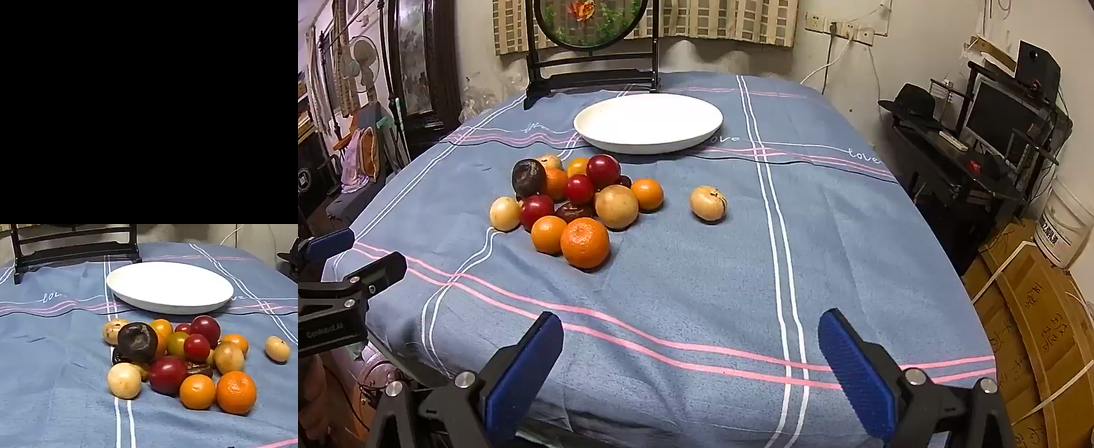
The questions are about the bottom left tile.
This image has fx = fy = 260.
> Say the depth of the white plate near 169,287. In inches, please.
20
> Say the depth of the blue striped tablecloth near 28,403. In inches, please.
11
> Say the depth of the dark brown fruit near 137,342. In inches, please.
11
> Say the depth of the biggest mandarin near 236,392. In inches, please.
9
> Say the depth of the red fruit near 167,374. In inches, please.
11
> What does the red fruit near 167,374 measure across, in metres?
0.04
